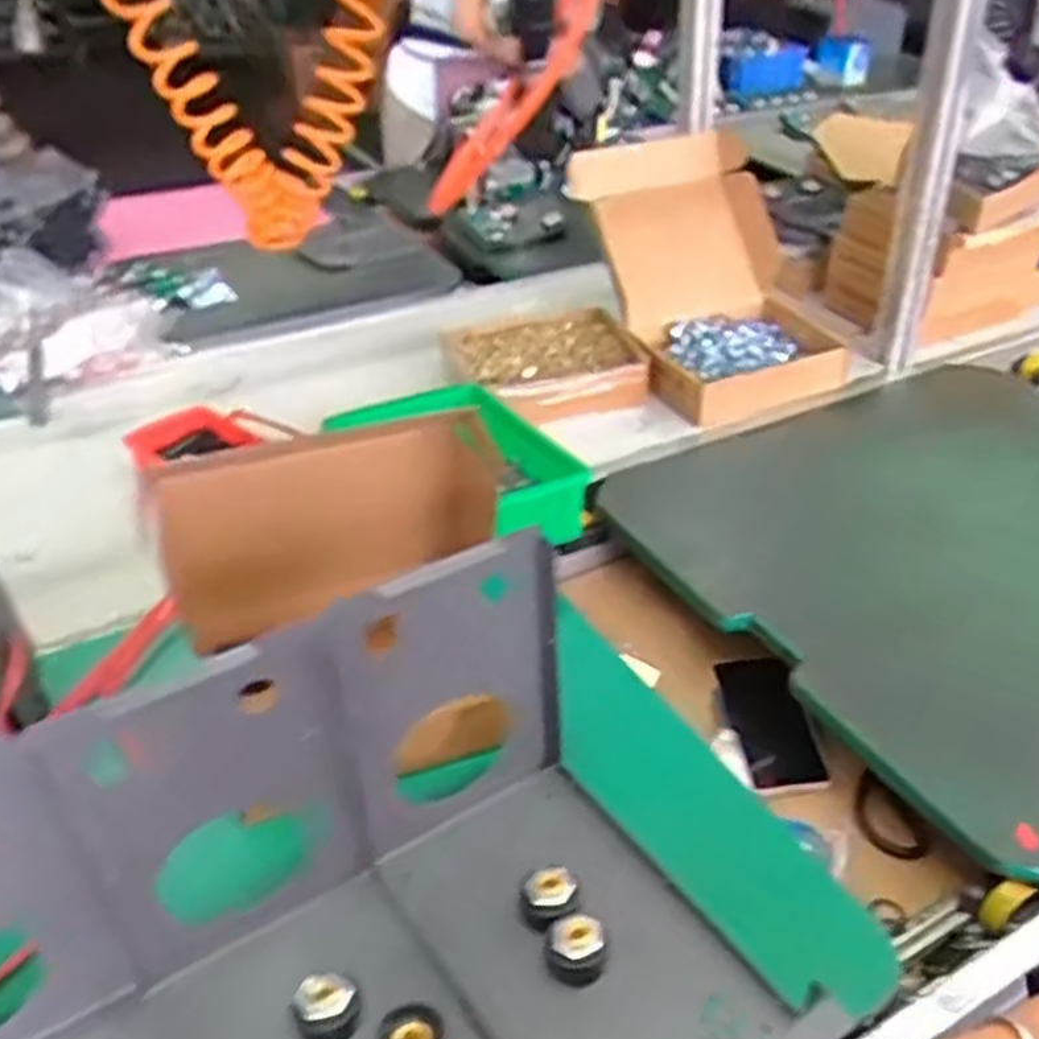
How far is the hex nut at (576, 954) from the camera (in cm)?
61.7
